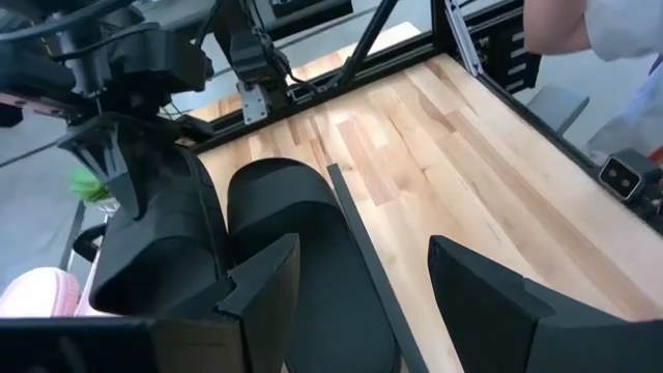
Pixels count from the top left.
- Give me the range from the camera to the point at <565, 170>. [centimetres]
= 45.0
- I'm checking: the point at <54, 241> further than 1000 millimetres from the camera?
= Yes.
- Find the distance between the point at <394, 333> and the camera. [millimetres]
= 245
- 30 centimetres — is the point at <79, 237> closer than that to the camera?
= No.
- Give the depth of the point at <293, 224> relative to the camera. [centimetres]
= 28.4
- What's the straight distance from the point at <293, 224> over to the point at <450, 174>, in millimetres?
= 299
